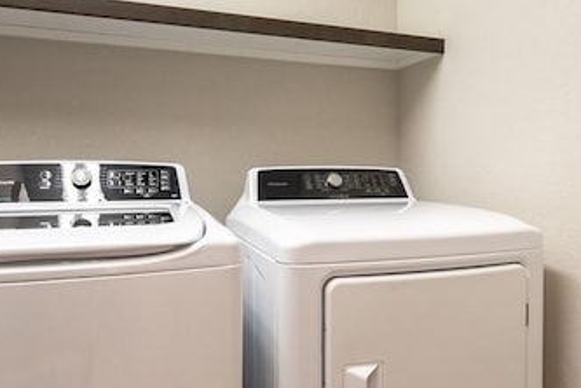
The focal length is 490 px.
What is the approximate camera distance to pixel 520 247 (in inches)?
43.5

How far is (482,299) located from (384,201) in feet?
1.75

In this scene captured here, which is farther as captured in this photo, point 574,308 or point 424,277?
point 574,308

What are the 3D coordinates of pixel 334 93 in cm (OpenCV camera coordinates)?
(18, -41, 195)

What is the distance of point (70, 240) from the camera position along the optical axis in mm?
805

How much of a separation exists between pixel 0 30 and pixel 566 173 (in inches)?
66.4

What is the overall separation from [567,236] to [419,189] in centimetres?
72

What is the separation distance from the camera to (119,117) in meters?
1.70

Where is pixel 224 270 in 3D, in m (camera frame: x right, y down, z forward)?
(-0.11, 0.13, 0.86)

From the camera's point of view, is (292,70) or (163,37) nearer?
(163,37)

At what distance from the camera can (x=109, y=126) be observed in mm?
1694

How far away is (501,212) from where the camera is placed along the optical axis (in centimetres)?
144

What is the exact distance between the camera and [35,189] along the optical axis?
132cm

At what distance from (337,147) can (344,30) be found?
536mm

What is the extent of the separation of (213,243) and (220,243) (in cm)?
1

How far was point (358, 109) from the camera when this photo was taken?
199 centimetres

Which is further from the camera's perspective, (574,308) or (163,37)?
(163,37)

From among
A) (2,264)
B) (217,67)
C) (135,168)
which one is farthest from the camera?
(217,67)

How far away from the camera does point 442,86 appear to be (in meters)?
1.70

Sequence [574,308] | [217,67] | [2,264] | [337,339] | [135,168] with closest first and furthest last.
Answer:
[2,264] < [337,339] < [574,308] < [135,168] < [217,67]

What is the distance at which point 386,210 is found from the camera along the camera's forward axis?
139cm

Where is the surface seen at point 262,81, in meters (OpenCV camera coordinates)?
(-0.10, -0.43, 1.85)

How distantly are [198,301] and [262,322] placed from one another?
0.90 feet
